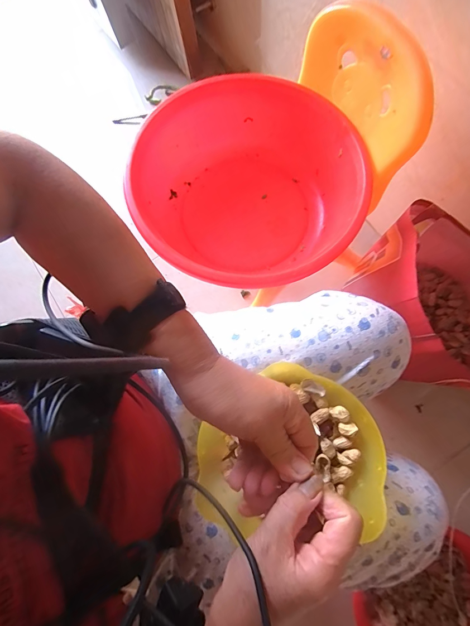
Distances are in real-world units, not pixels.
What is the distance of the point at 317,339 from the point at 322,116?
1.313ft

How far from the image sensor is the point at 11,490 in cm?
22.1

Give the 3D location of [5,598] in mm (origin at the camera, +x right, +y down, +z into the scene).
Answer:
(-145, 181, 208)

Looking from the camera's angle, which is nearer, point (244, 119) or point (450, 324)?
point (244, 119)

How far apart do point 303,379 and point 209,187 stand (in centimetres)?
41.1

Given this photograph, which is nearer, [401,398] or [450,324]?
[450,324]

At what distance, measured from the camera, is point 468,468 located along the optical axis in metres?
0.715

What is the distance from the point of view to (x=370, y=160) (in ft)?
1.644

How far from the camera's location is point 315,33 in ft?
1.597

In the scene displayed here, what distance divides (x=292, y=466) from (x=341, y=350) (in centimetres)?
13.6

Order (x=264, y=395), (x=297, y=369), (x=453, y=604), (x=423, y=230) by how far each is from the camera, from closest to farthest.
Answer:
(x=264, y=395) → (x=297, y=369) → (x=423, y=230) → (x=453, y=604)

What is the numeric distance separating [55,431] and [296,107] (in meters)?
0.583

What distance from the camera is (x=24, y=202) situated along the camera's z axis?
9.07 inches

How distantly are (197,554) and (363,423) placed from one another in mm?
219

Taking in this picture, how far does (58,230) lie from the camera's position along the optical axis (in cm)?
23.9

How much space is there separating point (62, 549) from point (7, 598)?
4.0 centimetres

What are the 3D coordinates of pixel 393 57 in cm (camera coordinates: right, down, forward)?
(20.4, -32.9, 42.4)

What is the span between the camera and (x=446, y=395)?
2.417 feet

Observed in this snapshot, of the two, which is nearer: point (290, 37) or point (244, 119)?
point (244, 119)

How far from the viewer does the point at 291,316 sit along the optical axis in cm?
37.7

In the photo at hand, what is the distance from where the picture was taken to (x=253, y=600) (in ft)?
0.717

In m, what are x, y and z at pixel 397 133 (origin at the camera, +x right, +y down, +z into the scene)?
(0.221, -0.245, 0.448)

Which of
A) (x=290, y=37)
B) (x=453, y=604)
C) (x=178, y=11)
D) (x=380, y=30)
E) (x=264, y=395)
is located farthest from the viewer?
(x=290, y=37)
